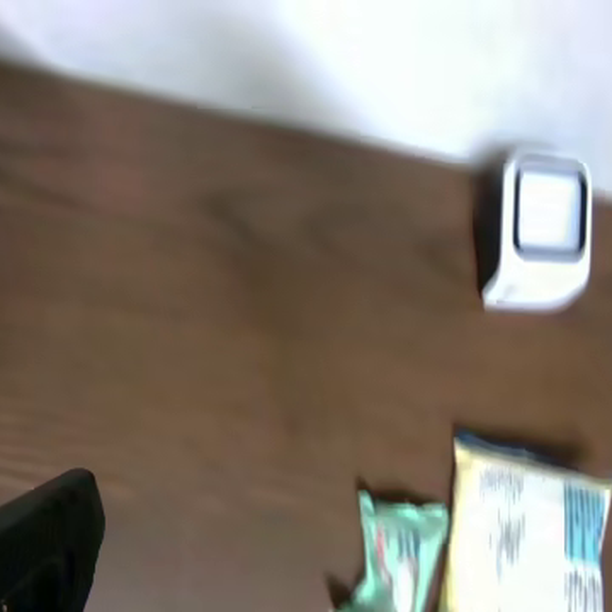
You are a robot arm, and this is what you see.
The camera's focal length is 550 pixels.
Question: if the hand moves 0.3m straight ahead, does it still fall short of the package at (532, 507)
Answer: No.

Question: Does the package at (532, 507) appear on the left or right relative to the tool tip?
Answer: Right.

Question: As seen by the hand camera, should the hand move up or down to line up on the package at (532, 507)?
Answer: Down.

